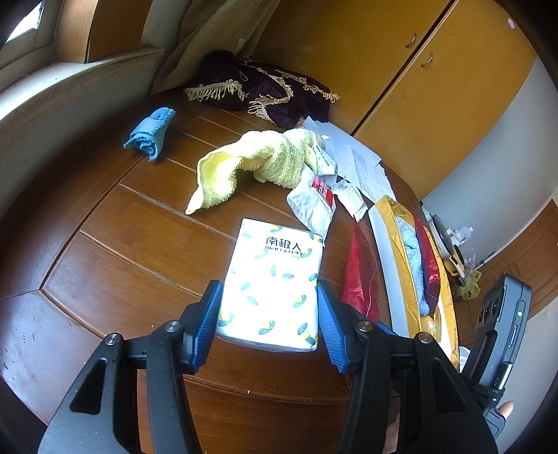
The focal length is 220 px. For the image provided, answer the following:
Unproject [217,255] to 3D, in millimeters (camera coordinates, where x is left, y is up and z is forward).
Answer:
(43, -23, 180)

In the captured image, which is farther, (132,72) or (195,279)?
(132,72)

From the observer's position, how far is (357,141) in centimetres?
59.3

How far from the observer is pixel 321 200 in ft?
0.799

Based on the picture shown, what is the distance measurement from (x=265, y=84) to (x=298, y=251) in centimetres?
39.6

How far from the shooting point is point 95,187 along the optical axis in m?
0.156

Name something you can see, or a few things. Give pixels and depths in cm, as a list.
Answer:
- crumpled yellow towel (258, 157): 20.6 cm
- rolled blue cloth (150, 132): 18.6 cm
- yellow tray (400, 265): 23.4 cm
- wooden tabletop (139, 244): 15.2 cm
- white-and-red sachet (314, 202): 23.4 cm
- dark purple fringed cloth (264, 87): 37.0 cm

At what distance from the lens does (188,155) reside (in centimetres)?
23.6

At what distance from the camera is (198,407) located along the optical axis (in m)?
0.103

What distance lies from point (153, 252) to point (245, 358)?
10.8 cm

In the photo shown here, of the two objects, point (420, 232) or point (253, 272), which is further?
point (420, 232)

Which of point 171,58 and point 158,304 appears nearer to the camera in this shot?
point 158,304

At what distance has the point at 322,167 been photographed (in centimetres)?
28.3

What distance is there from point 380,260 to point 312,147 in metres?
0.191

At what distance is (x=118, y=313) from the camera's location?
4.55 inches

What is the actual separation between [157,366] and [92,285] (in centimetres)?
11.3

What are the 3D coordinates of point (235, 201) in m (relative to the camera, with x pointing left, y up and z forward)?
(0.034, 0.029, 0.225)

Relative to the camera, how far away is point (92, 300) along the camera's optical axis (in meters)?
0.109
